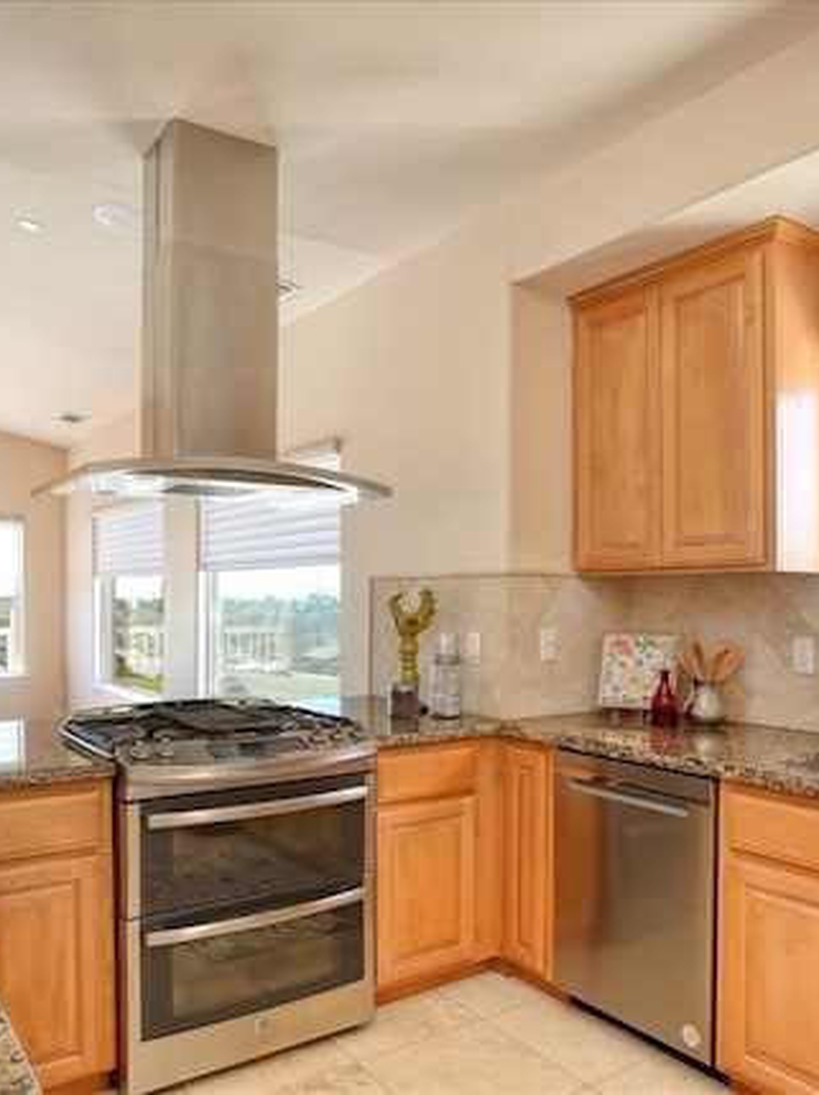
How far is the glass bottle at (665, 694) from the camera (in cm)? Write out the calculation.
Edges: (664, 668), (663, 728)
Actual size ≈ 19.9 cm
Size in pixels = √((664 − 663)² + (728 − 668)²) = 60 px
Focal length ≈ 910 px
Distance = focal length × actual size / size in pixels = 910 × 19.9 / 60 = 301.8 cm
